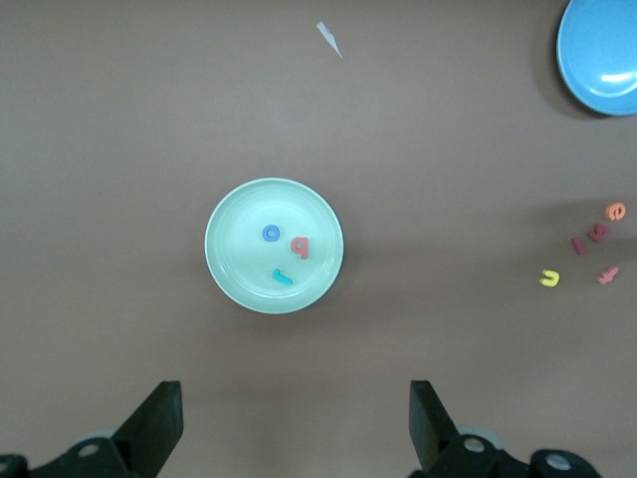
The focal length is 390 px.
The side of the gripper that the green plate located at 237,245 is on is the left.
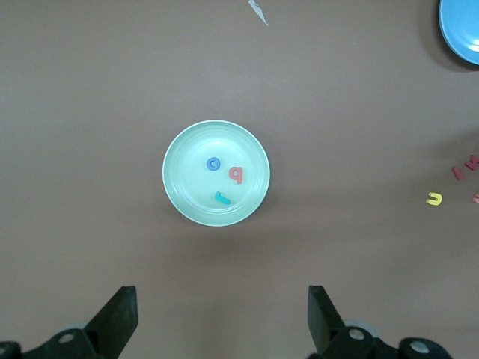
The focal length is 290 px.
The side of the gripper that the green plate located at 179,149 is on is the left.
